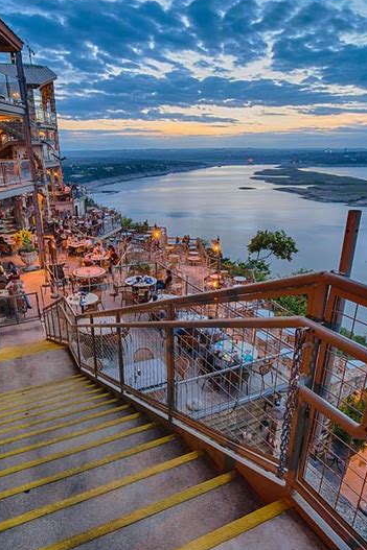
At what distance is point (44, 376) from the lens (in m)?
6.33

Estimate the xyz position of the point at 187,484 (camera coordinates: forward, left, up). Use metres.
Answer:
(2.17, -0.02, -1.37)

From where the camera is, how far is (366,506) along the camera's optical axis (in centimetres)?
619

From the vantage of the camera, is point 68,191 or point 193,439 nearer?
point 193,439

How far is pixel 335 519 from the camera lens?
1.52 metres

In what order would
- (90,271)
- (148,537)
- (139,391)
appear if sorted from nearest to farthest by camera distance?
(148,537) → (139,391) → (90,271)

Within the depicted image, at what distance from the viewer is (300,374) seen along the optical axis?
164cm

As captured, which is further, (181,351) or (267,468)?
(181,351)

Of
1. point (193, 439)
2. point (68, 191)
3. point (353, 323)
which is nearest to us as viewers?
point (353, 323)

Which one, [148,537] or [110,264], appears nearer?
[148,537]

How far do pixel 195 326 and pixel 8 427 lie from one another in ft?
9.65

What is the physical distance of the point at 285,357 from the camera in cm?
281

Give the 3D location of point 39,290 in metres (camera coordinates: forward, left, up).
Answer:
(12.46, 5.44, -0.61)

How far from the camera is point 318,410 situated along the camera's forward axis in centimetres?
150

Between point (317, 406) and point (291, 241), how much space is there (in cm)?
2146

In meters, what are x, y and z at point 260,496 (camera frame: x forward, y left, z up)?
(1.93, -0.44, -1.27)

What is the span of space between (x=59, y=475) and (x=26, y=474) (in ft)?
1.28

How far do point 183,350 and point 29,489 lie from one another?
6.52ft

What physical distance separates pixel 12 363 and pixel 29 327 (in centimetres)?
359

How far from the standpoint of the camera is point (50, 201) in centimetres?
2726

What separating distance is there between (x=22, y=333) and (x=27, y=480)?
8.22 meters

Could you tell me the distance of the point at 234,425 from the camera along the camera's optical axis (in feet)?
8.44

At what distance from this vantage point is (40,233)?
1398 cm
